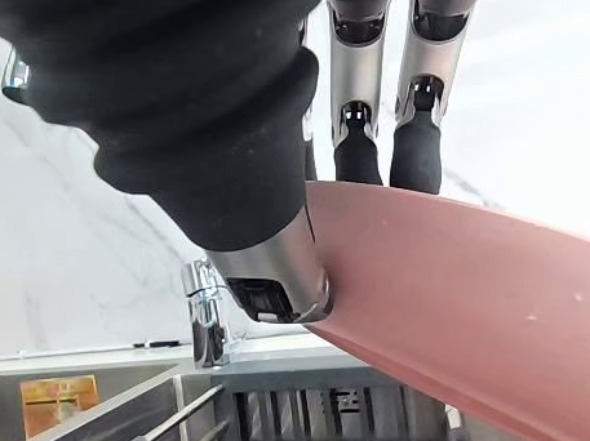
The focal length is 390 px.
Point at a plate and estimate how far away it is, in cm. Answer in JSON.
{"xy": [514, 328], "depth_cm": 8.7}
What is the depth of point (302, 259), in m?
0.089
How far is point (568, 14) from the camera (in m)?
0.411
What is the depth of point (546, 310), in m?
0.083
